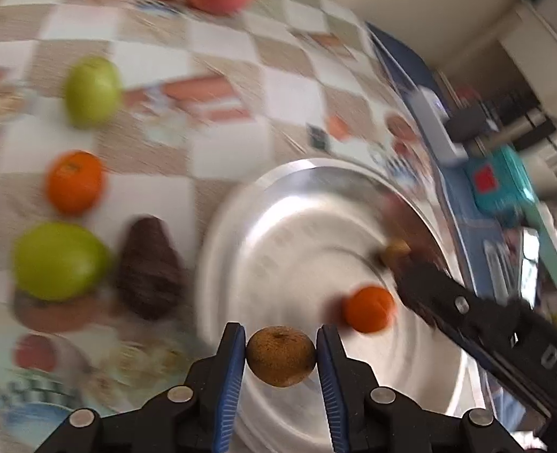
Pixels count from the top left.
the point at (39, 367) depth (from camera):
12.4 cm
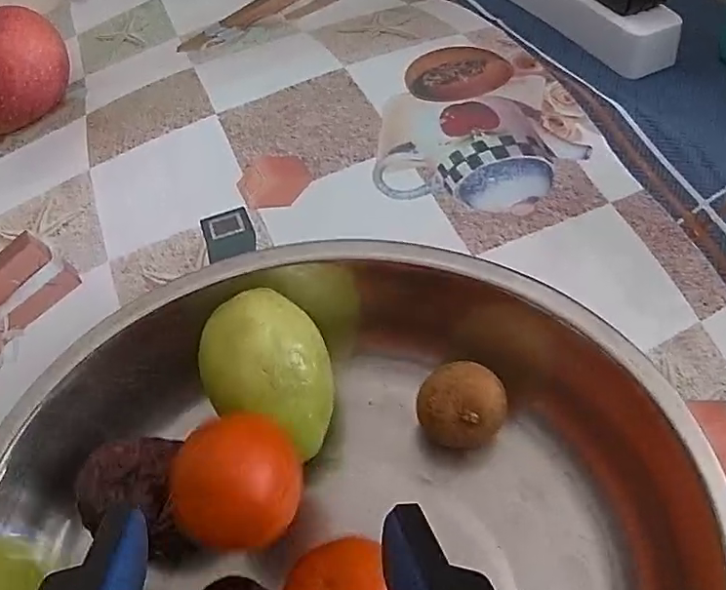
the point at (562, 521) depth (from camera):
16.4 cm
